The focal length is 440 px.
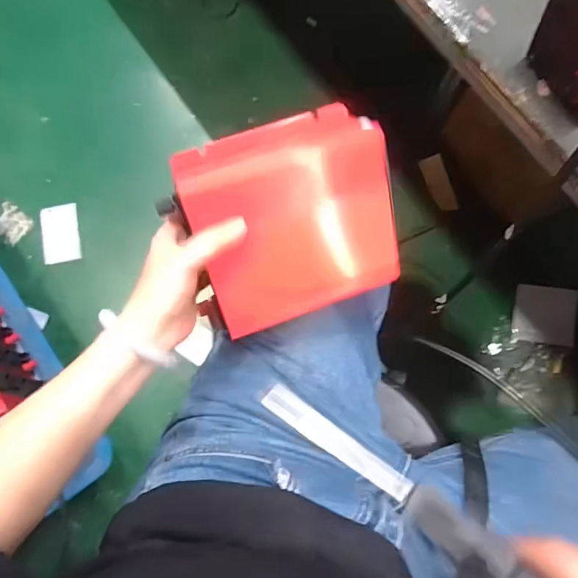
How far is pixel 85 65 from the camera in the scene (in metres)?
1.07

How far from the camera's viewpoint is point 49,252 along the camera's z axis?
106.9 centimetres

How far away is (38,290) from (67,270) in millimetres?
90

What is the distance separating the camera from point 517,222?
0.98 meters

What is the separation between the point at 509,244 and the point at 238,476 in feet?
2.92

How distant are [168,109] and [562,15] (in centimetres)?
98.8

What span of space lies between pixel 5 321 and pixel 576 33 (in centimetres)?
104.6

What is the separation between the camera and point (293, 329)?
448 mm

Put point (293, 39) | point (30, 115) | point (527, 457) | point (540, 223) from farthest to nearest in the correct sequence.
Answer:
point (293, 39) > point (30, 115) > point (540, 223) > point (527, 457)

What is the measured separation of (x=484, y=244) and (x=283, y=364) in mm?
789

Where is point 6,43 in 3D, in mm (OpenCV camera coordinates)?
(-686, -597, 1062)

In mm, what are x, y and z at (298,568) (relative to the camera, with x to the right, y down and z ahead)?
(6, 162, 254)

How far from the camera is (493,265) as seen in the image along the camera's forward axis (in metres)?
1.04

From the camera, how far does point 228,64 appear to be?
1.09 meters

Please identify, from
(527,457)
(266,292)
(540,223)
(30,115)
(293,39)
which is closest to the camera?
(266,292)

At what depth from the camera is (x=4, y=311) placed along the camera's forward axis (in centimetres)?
93.6

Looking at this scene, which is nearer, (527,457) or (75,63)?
(527,457)

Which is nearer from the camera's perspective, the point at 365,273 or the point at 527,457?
the point at 365,273

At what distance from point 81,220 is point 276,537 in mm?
992

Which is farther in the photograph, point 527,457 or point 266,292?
point 527,457

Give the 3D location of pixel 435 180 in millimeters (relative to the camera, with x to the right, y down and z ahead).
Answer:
(357, -264, 1061)

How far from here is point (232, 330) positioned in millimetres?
392

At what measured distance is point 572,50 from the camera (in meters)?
0.29
